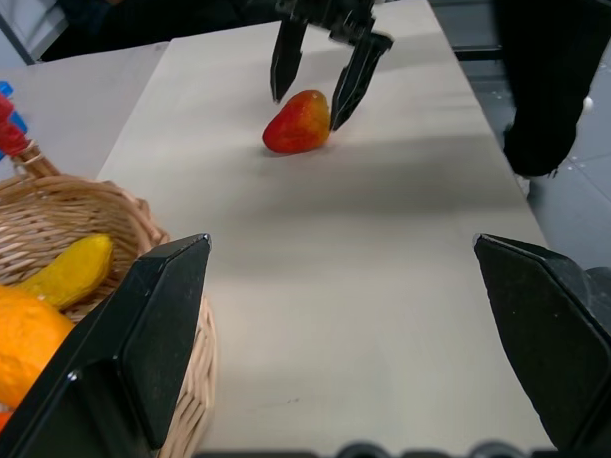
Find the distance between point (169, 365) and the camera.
7.4 cm.

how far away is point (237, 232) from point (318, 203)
7.0 cm.

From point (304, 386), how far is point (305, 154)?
21.6 cm.

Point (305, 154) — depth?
37.2 cm.

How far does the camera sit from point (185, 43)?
61.7 cm.

